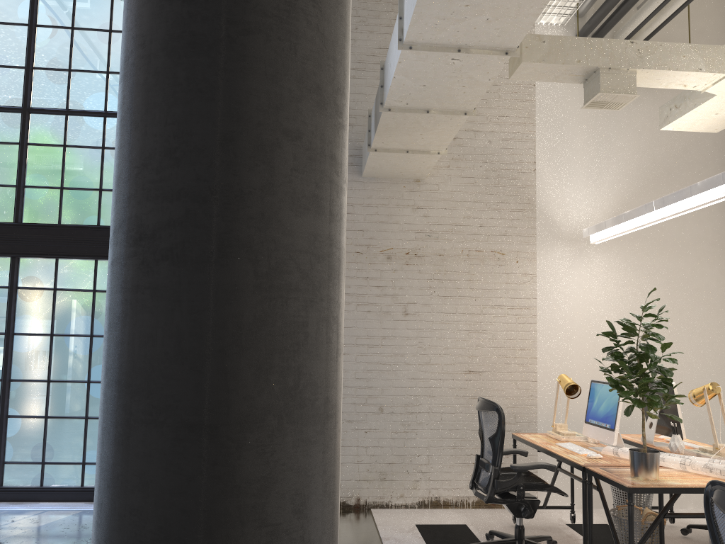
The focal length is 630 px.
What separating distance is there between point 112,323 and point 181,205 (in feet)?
0.93

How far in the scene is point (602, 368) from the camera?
3604mm

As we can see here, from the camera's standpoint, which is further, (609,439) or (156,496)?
(609,439)

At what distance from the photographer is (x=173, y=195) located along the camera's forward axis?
121 centimetres

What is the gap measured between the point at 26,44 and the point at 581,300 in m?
5.84

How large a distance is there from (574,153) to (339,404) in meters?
5.33

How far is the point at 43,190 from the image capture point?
592 centimetres

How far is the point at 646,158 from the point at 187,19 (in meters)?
5.81

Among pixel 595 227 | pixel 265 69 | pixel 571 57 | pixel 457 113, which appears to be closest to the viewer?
pixel 265 69

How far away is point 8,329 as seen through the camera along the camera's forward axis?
5747 mm

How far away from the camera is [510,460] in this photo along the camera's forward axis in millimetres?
5722

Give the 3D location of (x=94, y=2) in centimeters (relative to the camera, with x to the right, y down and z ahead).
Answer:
(-262, -273, 613)

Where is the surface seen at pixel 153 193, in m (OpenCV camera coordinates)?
(-0.41, -0.17, 1.23)

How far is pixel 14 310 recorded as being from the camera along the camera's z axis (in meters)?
5.79

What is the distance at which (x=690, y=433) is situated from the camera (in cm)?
588

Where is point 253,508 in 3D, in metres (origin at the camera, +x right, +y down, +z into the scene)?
(-0.20, 0.42, 1.17)

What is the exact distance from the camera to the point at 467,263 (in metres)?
5.86

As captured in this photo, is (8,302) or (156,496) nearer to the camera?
(156,496)

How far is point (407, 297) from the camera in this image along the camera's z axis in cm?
578

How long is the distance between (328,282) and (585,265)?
201 inches

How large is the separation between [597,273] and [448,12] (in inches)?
147

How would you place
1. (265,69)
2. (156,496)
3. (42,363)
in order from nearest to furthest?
(156,496)
(265,69)
(42,363)
